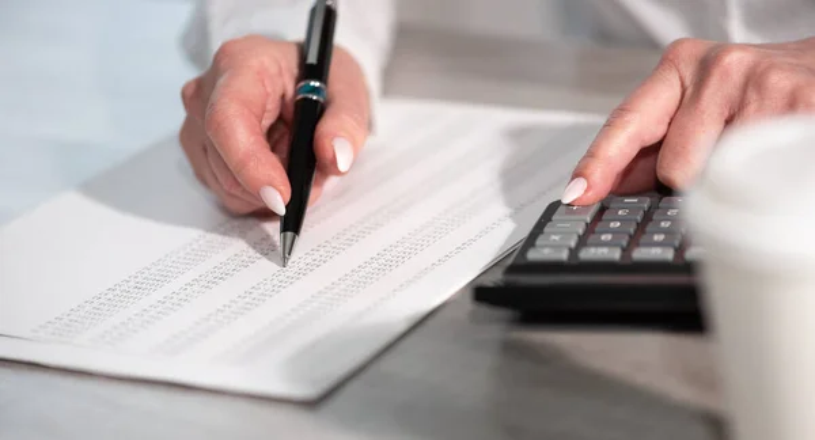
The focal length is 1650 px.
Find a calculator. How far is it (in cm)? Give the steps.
Position in the image: (602, 262)
Edge pixels: (474, 289), (700, 249)
Apparent size = √((700 − 474)² + (289 − 249)²) = 230 px
Real size ≈ 10.5 cm
Distance = focal length × real size ÷ apparent size = 1650 × 10.5 ÷ 230 = 75.3 cm
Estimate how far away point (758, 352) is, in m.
0.608
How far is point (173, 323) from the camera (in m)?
0.794
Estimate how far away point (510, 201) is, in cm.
90.9
